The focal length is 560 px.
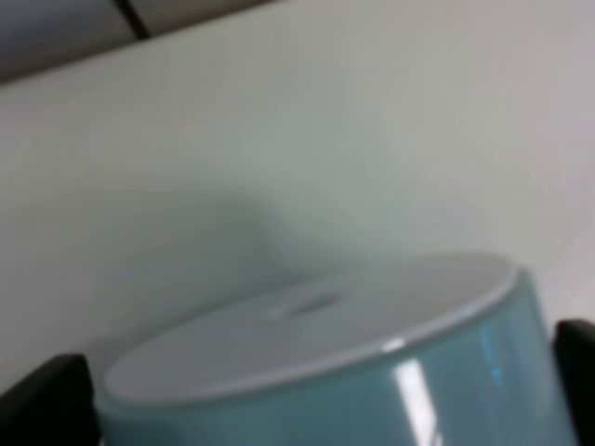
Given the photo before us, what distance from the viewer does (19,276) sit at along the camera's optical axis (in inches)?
4.85

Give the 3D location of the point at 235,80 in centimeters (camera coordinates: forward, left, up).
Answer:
(13.0, 1.5, 3.4)

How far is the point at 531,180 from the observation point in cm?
13.9

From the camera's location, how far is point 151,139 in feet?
0.419

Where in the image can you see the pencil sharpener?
(325, 409)

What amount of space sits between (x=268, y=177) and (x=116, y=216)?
0.035 metres

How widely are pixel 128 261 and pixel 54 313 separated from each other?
0.063ft

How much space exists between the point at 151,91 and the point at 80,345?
0.191 ft

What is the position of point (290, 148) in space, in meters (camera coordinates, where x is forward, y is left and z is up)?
(0.132, 0.003, 0.018)

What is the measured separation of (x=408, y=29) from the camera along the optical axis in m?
0.136

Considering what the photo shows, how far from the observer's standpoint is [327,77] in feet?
0.437

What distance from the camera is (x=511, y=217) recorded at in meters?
0.138

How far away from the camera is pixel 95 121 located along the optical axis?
12.6cm

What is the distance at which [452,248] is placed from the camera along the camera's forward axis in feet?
0.447
